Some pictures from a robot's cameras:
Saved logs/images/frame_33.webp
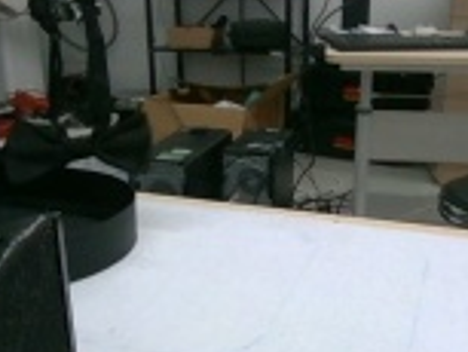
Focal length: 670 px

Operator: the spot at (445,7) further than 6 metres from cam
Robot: no
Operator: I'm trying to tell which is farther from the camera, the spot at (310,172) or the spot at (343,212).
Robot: spot at (310,172)
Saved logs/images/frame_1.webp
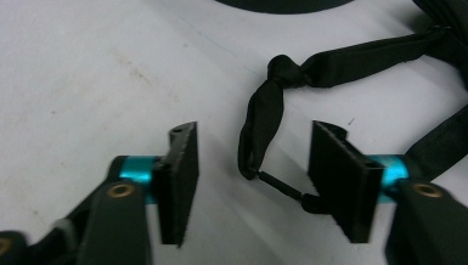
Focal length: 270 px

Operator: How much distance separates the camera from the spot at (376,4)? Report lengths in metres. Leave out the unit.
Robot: 0.15
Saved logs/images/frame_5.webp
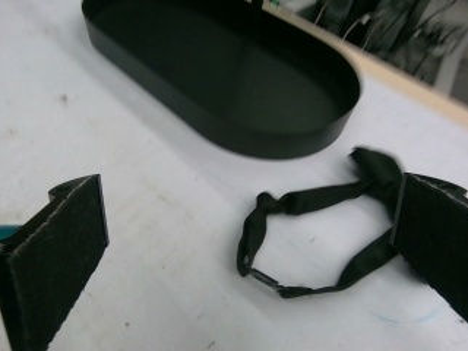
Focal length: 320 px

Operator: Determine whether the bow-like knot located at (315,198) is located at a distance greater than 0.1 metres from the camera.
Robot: yes
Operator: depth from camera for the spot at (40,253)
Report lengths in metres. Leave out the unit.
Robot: 0.06
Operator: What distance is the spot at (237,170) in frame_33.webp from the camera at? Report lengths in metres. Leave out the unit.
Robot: 1.93
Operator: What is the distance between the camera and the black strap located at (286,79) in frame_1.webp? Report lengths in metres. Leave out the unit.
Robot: 0.12
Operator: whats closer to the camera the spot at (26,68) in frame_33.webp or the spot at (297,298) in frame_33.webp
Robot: spot at (297,298) in frame_33.webp
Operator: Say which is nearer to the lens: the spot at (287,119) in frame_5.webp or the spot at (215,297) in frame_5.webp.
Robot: spot at (215,297) in frame_5.webp
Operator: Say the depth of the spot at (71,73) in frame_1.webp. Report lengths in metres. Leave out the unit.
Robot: 0.13
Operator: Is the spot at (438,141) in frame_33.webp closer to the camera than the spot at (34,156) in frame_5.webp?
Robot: no
